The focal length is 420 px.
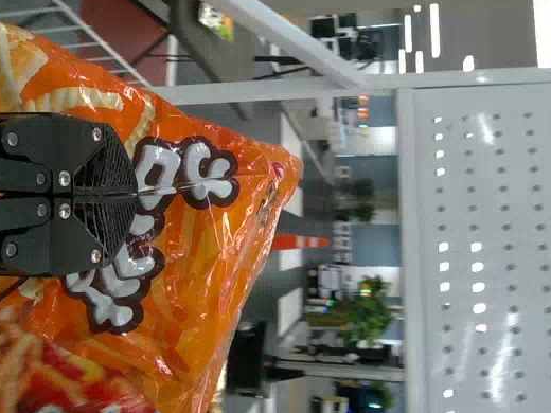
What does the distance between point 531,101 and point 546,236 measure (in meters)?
0.100

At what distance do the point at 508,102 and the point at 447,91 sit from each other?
0.144ft

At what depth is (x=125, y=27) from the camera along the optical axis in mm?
2076

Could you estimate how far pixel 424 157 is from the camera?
31.8 centimetres

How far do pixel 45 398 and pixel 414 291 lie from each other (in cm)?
27.6

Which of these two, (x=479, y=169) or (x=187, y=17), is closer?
(x=479, y=169)

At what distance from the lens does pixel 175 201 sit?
175 mm

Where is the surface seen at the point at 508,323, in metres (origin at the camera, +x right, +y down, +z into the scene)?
(0.161, 0.081, 0.289)

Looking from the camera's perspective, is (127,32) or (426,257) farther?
(127,32)

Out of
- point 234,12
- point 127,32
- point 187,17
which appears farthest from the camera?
point 127,32

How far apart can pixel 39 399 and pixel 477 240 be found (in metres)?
0.333

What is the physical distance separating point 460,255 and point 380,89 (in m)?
0.144

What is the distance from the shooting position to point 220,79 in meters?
1.395

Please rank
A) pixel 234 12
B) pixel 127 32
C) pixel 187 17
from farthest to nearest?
pixel 127 32
pixel 187 17
pixel 234 12

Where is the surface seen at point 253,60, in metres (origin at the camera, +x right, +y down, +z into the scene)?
(-0.091, -0.618, 1.745)

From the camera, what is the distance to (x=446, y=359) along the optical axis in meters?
0.295

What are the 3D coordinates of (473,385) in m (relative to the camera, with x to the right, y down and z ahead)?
(0.136, 0.124, 0.289)

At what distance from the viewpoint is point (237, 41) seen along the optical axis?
154.2cm

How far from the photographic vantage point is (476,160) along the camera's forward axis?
308mm

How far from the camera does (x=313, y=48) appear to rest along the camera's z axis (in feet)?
0.978

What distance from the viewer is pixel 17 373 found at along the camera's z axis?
303 mm

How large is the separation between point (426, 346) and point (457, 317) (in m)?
0.030
